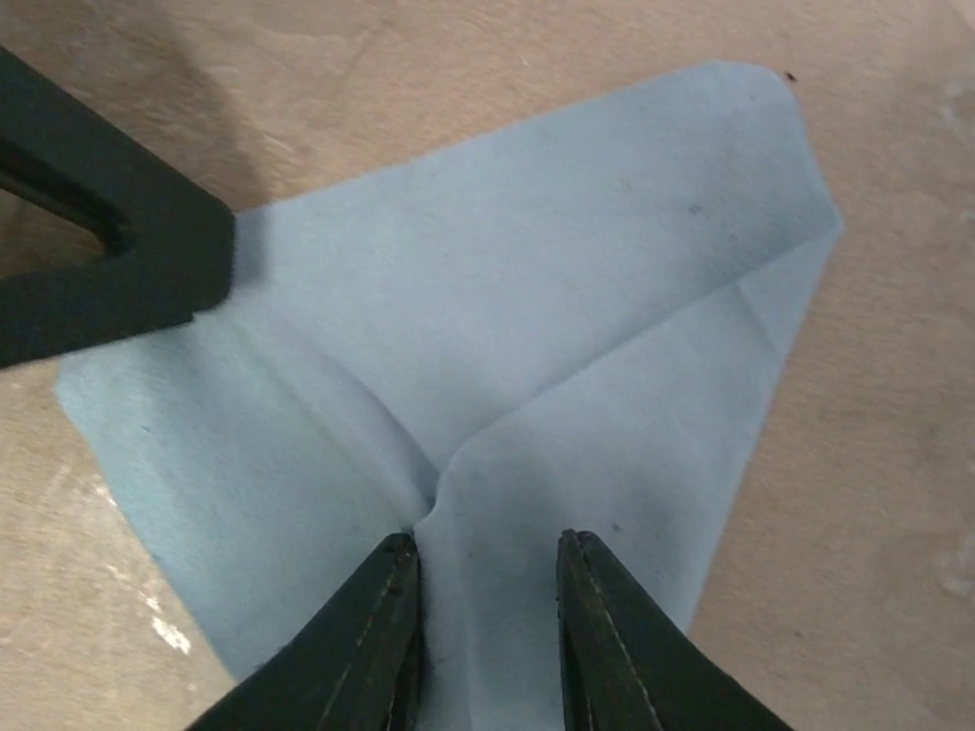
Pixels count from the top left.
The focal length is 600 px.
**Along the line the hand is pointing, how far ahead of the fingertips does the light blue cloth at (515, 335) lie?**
1.9 centimetres.

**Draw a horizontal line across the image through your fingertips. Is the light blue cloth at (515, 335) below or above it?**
Above.

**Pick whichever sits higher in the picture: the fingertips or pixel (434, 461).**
Pixel (434, 461).

